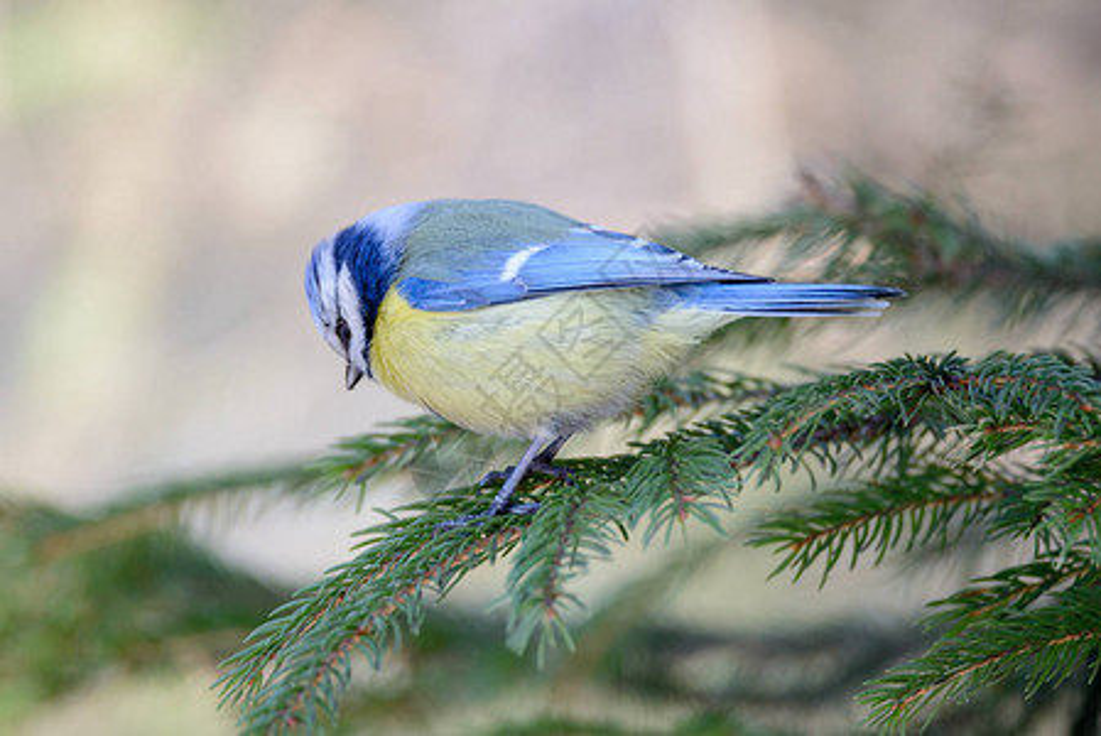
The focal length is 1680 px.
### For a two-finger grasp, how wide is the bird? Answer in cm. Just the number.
5.7

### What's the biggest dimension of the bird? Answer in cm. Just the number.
10.8

